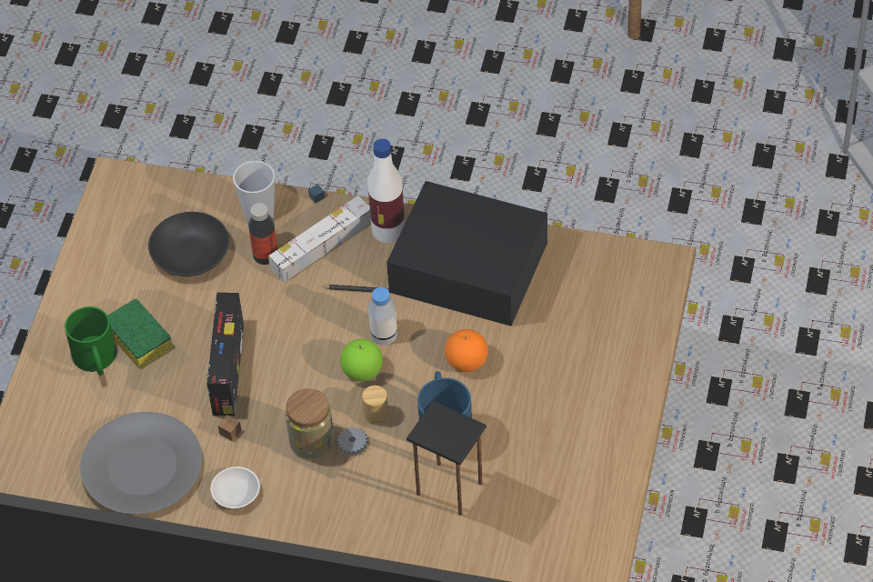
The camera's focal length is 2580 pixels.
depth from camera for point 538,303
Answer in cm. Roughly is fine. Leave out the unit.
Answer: 447
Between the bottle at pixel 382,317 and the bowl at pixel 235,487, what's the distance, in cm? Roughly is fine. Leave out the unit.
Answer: 38
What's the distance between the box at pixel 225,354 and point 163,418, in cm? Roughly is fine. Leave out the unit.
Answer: 15
